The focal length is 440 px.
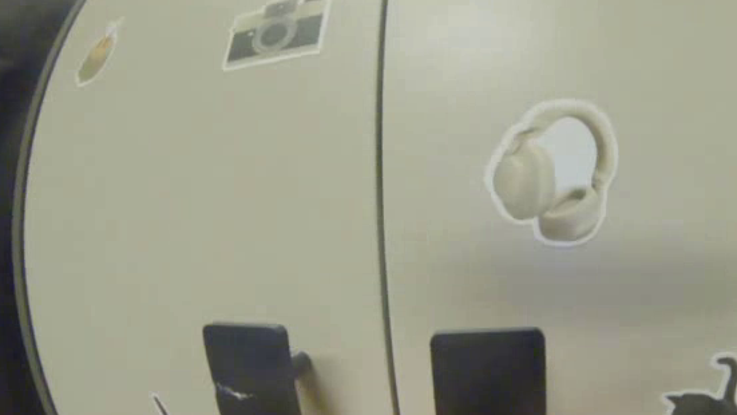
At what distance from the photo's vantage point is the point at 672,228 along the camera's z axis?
0.11m

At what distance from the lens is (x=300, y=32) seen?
0.532ft

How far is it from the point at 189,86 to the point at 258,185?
0.231 ft

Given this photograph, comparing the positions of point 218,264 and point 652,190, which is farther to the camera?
point 218,264

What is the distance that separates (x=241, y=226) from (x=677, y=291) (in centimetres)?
15.5

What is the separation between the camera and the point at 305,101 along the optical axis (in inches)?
6.13

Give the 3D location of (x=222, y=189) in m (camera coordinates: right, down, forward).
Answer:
(-0.058, -0.009, 0.162)

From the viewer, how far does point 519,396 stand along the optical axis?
0.297ft

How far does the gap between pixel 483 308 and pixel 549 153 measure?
60 millimetres

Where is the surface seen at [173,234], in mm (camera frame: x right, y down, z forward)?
(-83, 10, 168)

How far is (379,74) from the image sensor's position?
0.15 meters

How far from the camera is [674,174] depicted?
11.2cm

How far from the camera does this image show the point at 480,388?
9.4 cm

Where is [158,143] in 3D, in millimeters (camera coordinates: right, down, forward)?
(-97, -34, 177)

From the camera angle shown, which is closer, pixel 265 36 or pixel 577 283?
pixel 577 283

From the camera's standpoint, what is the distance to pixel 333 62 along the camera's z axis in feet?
0.51

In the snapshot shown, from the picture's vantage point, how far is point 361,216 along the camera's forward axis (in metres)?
0.14

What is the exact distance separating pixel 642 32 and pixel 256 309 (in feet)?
0.59

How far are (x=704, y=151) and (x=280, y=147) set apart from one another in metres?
0.15

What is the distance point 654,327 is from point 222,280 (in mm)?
155

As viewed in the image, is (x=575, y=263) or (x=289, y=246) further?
(x=289, y=246)
